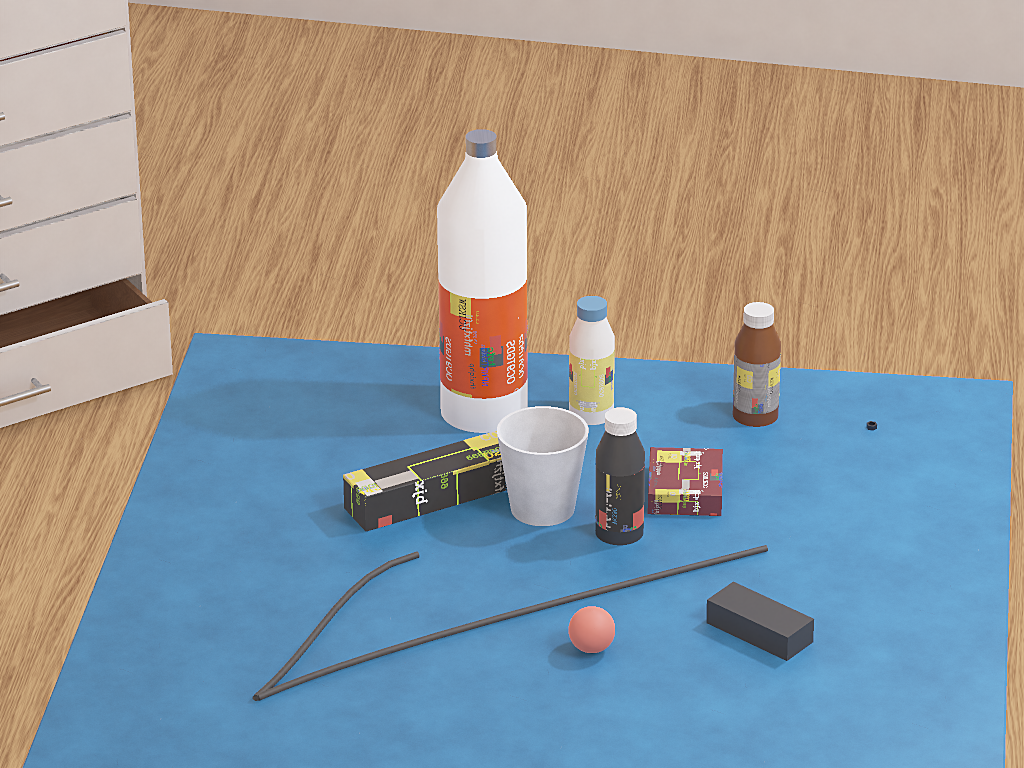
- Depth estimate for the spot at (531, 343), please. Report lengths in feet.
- 17.9 feet.
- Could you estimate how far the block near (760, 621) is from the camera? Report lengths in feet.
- 11.2 feet.
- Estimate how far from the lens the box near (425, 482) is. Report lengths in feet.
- 11.8 feet.
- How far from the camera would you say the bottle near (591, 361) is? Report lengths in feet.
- 12.2 feet.
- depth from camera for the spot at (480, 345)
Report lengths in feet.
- 12.1 feet.
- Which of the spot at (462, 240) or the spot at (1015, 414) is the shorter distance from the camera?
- The spot at (462, 240).
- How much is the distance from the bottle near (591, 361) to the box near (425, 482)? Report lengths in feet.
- 0.8 feet.
